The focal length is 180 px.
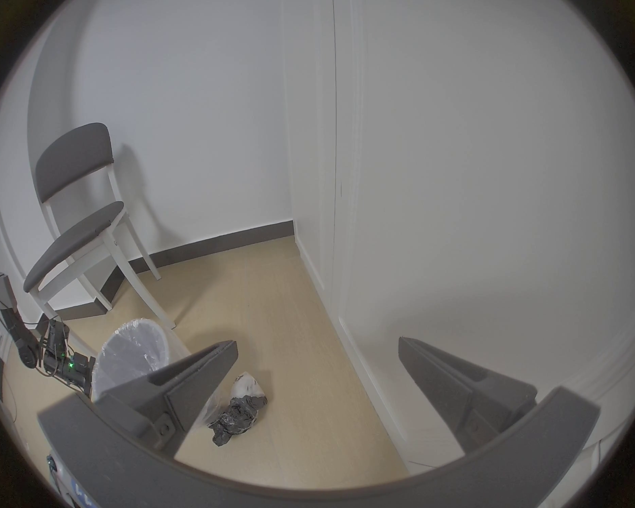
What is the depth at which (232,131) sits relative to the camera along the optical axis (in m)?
0.59

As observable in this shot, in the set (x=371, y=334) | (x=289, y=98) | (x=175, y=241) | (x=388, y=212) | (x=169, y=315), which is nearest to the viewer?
(x=388, y=212)

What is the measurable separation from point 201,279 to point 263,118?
0.76 meters

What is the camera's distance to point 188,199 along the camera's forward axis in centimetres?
67.4

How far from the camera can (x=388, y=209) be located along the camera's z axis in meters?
0.17

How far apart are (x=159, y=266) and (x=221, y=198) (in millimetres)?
546

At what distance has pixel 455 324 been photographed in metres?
0.11

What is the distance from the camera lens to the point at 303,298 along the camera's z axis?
0.64 metres

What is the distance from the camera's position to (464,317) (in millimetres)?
105

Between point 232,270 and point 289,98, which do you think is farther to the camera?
point 232,270

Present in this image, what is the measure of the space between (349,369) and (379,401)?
150 millimetres

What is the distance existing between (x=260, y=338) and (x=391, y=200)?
0.54m

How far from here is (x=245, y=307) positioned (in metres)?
0.60

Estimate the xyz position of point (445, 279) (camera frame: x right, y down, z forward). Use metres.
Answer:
(0.101, 0.020, 0.119)

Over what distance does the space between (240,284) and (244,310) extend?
14.2 centimetres

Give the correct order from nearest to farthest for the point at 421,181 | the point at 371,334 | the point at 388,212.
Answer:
1. the point at 421,181
2. the point at 388,212
3. the point at 371,334

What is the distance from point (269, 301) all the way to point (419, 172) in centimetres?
62.0

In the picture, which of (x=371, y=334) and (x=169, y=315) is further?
(x=169, y=315)

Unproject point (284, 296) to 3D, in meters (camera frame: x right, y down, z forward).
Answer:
(-0.126, 0.161, 0.648)

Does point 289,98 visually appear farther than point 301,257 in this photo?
No

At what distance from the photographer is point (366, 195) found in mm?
199

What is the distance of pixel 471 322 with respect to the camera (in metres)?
0.10

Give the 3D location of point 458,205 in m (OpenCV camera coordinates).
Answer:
(0.094, -0.032, 0.096)
